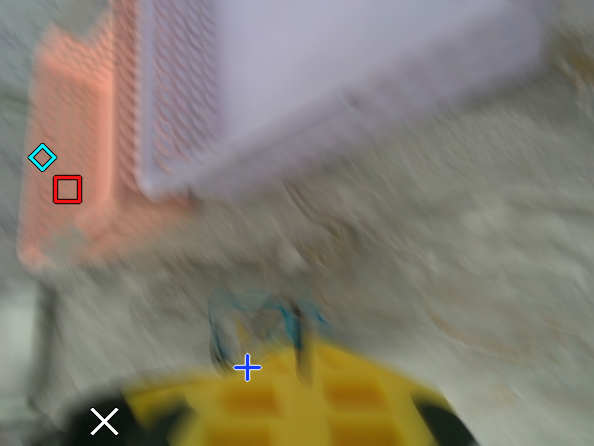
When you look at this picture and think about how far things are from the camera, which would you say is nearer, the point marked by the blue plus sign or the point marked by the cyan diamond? The point marked by the blue plus sign.
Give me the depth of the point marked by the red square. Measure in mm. ~448 mm.
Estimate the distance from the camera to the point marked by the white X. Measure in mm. ~166 mm.
